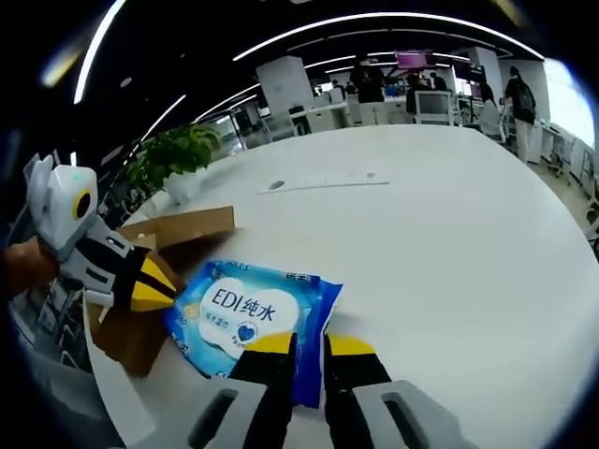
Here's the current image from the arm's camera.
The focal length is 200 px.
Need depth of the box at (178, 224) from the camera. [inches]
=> Roughly 8.7 inches
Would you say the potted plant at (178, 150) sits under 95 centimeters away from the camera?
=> Yes
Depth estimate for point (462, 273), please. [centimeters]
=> Roughly 15.6 centimeters
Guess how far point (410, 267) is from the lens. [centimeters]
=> Roughly 18.6 centimeters
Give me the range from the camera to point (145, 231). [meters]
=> Roughly 0.388 meters
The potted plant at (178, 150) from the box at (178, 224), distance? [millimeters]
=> Roughly 492 millimeters
